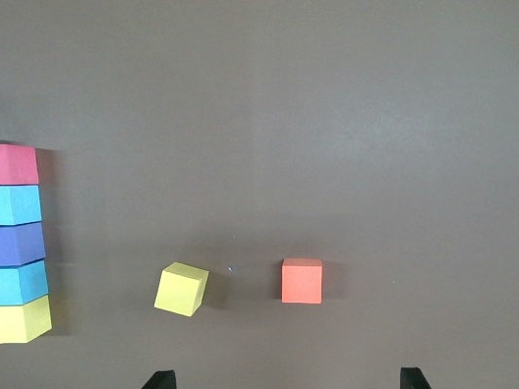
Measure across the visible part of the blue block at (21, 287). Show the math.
True size ≈ 5.9 cm
Endpoints: (17, 267), (24, 303)
Size in the image = √((24 - 17)² + (303 - 267)²) = 37 px
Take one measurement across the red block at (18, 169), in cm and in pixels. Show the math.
True size ≈ 5.9 cm
Endpoints: (18, 145), (18, 184)
Size in the image = 184 - 145 = 39 px
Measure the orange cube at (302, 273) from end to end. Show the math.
True size ≈ 7.1 cm
Endpoints: (302, 258), (302, 303)
Size in the image = 303 - 258 = 45 px
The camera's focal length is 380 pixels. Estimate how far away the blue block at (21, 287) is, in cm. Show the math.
Depth = focal length × true size / size in the image = 380 × 5.9 / 37 = 60.6 cm
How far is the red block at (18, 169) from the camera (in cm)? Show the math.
Depth = focal length × true size / size in the image = 380 × 5.9 / 39 = 57.5 cm
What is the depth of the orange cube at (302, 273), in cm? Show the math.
Depth = focal length × true size / size in the image = 380 × 7.1 / 45 = 60.0 cm
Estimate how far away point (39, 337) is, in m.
0.67
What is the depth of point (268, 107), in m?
0.61
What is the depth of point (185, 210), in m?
0.63
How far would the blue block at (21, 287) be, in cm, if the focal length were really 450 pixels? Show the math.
Depth = focal length × true size / size in the image = 450 × 5.9 / 37 = 71.8 cm
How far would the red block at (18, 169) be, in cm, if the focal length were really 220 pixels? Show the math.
Depth = focal length × true size / size in the image = 220 × 5.9 / 39 = 33.3 cm
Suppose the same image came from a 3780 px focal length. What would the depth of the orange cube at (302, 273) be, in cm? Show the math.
Depth = focal length × true size / size in the image = 3780 × 7.1 / 45 = 596.4 cm
